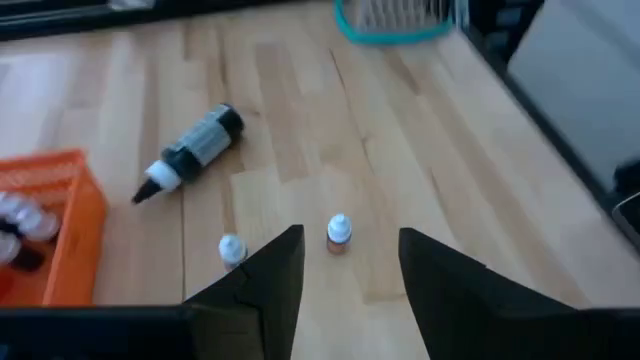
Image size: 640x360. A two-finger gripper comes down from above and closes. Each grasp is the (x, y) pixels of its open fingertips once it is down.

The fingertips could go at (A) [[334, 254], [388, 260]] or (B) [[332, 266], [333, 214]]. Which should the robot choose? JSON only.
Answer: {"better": "B", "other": "slips"}

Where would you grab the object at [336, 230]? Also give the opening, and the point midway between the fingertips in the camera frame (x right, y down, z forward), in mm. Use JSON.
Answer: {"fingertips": [[314, 236], [363, 242]], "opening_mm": 38, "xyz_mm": [12, 44, 257]}

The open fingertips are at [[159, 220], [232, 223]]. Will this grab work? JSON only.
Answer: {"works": false, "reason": "misses"}

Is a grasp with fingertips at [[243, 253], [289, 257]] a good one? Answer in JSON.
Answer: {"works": false, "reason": "finger_hits_object"}

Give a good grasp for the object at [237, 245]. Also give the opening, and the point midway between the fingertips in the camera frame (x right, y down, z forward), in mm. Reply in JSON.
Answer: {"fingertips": [[214, 274], [261, 244]], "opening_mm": 41, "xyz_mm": [-66, 58, 249]}

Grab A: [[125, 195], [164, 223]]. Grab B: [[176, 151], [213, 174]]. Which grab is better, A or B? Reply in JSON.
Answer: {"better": "B", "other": "off_balance"}

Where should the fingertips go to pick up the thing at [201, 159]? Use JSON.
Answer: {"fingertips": [[154, 158], [203, 195]]}

